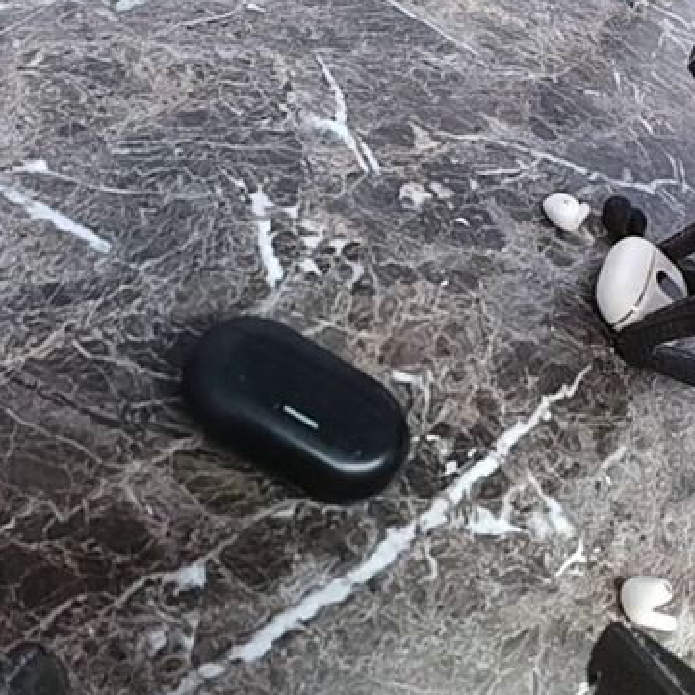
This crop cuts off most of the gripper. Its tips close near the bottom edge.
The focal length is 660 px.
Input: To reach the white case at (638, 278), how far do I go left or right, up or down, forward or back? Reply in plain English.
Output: Should be 5.1 inches right, 0.2 inches up and 7.0 inches forward.
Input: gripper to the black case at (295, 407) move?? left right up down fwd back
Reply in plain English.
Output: You'd move 0.3 inches left, 0.0 inches up and 3.3 inches forward.
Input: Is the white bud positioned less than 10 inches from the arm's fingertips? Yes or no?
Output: Yes.
